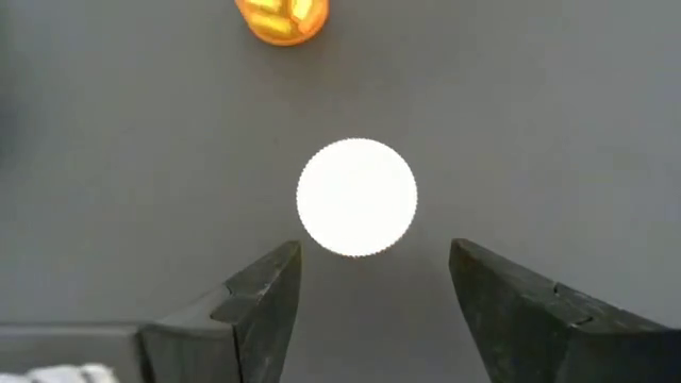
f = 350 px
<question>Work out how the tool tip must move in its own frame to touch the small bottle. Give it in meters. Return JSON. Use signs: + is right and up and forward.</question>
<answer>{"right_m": -0.007, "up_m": 0.027, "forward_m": -0.022}</answer>
